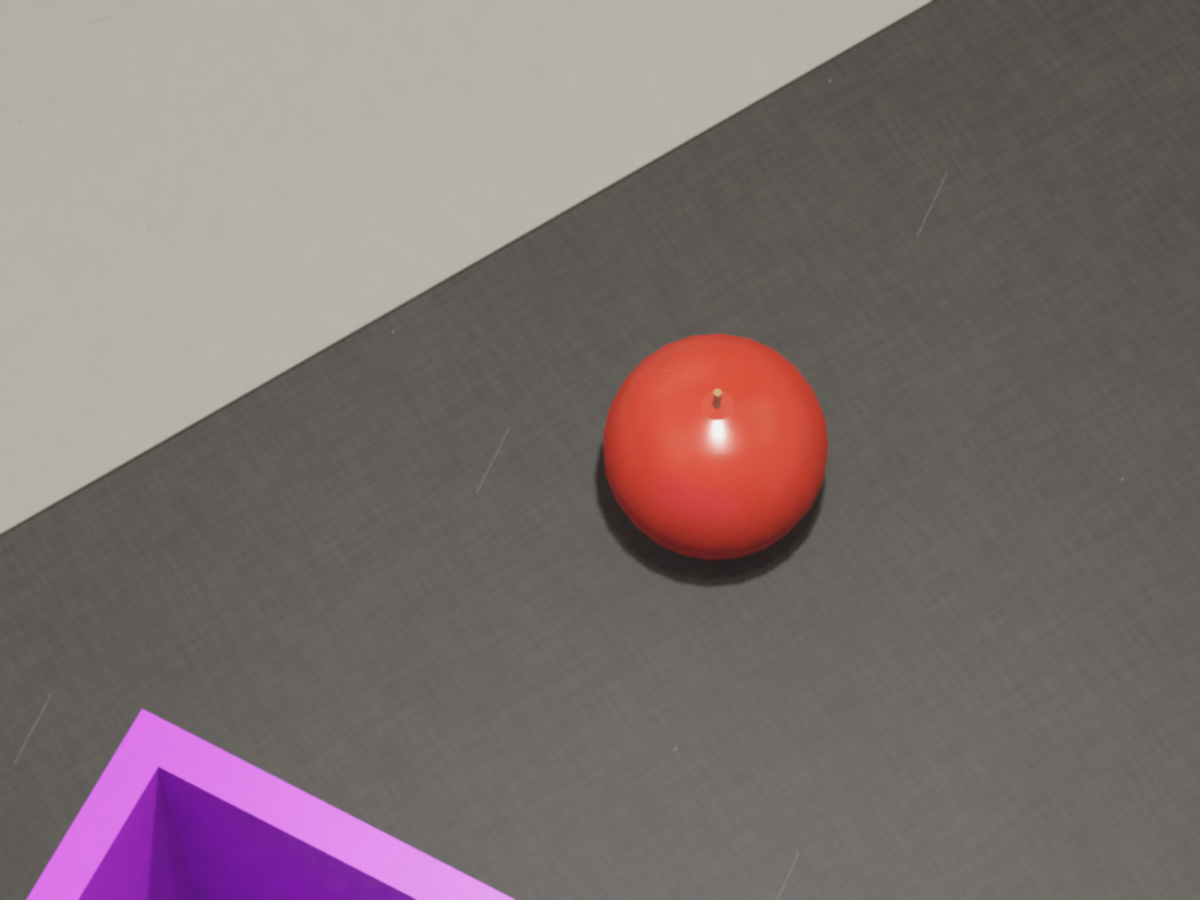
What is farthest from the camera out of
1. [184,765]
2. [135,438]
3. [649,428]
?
[135,438]

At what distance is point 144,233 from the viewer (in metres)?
2.318

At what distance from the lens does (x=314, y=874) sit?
134.5 centimetres

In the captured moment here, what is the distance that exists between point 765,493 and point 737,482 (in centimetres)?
1.1

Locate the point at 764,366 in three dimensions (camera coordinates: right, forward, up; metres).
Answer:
(0.053, 1.493, 0.027)

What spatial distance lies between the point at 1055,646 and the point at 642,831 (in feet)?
0.489

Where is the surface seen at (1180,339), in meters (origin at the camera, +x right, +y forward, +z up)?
(0.195, 1.563, 0.037)

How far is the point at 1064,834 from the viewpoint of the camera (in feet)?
4.907

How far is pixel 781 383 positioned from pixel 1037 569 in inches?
4.43

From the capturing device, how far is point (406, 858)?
1316mm

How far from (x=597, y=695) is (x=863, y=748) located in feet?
0.289

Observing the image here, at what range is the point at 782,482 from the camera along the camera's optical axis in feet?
4.872

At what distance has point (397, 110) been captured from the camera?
7.690ft

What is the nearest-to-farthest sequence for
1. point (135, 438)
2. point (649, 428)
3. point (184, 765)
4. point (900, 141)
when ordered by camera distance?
point (184, 765) < point (649, 428) < point (900, 141) < point (135, 438)

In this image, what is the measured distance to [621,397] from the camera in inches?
59.11

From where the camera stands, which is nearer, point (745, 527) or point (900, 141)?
point (745, 527)

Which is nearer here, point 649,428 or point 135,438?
point 649,428

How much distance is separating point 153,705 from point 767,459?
0.217 meters

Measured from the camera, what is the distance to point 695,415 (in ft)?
4.859

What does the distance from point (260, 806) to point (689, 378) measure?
0.241 m

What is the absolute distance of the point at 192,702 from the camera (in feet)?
4.973

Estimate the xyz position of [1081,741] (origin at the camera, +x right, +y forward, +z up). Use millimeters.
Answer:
(156, 1508, -94)
